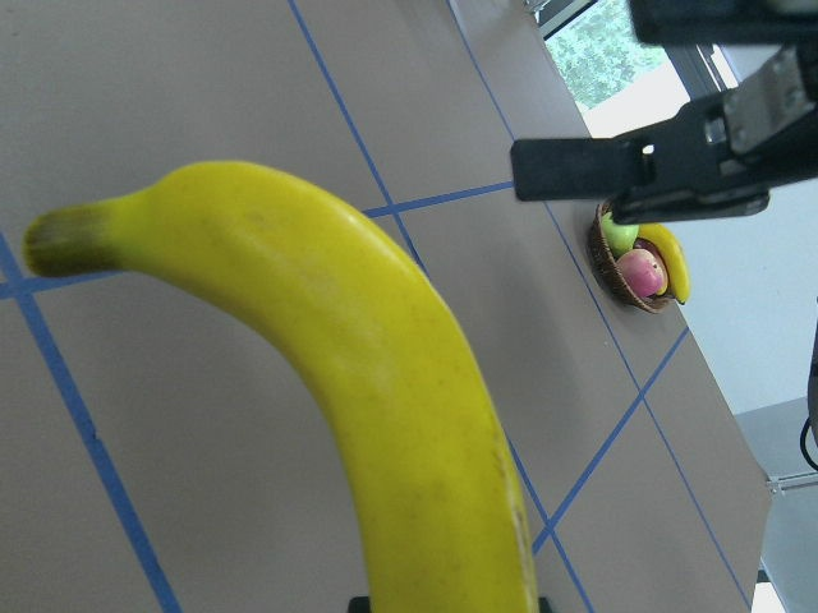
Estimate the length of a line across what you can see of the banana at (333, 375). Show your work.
True size ≈ 14.0 cm
Edge pixels: (147, 189), (533, 575)
Size in pixels = √((533 - 147)² + (575 - 189)²) = 546 px
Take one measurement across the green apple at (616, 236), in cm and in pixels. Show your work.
True size ≈ 5.8 cm
Edge pixels: (603, 230), (633, 244)
Size in pixels = √((633 - 603)² + (244 - 230)²) = 33 px
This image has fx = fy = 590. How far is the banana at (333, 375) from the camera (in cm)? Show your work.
Distance = focal length × true size / size in pixels = 590 × 14.0 / 546 = 15.1 cm
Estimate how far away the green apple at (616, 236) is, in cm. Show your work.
Distance = focal length × true size / size in pixels = 590 × 5.8 / 33 = 103.7 cm
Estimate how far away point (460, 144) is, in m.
0.84
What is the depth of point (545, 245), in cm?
91.8
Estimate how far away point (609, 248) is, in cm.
103.6
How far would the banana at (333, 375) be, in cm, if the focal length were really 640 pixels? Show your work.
Distance = focal length × true size / size in pixels = 640 × 14.0 / 546 = 16.4 cm
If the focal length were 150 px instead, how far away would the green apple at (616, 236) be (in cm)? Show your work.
Distance = focal length × true size / size in pixels = 150 × 5.8 / 33 = 26.4 cm
